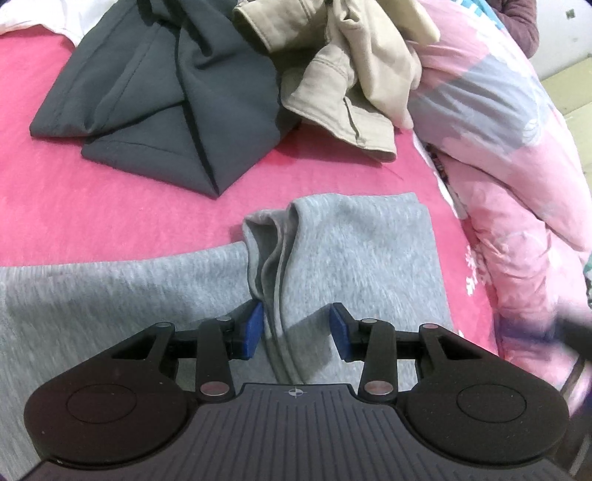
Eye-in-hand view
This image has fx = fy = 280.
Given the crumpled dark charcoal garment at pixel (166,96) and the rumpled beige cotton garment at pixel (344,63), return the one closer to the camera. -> crumpled dark charcoal garment
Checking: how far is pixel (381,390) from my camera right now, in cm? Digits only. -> 6.1
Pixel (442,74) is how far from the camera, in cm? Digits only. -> 29.9
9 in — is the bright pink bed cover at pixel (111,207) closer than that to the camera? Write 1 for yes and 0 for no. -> 1
